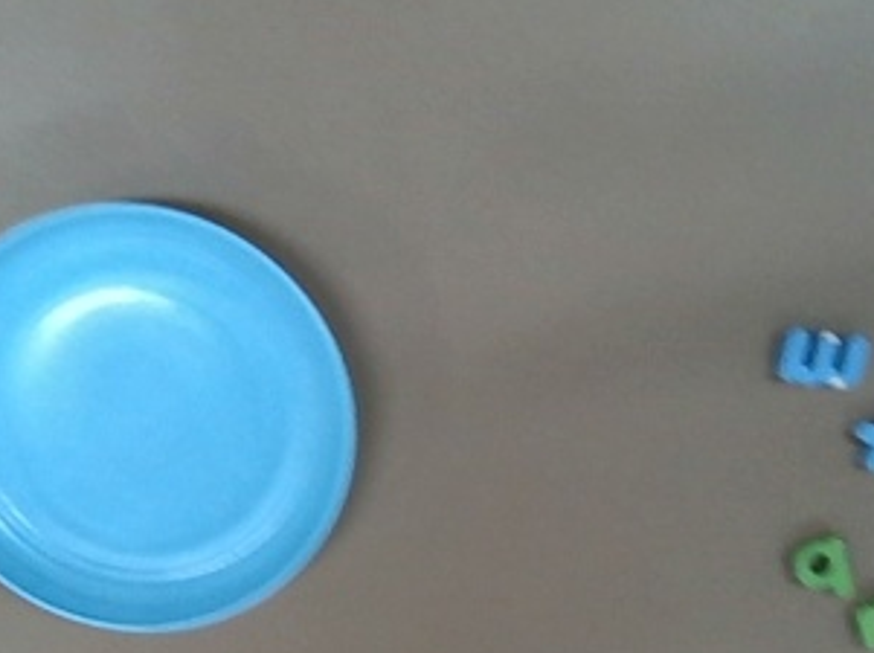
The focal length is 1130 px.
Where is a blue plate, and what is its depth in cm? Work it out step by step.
Location: (129, 393)
Edge pixels: (133, 204), (133, 628)
Size in pixels = 628 - 204 = 424 px
Actual size ~ 19.8 cm
Distance = focal length * actual size / size in pixels = 1130 * 19.8 / 424 = 52.8 cm
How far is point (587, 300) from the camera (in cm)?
50.8
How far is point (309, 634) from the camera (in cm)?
56.2
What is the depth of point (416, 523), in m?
0.542
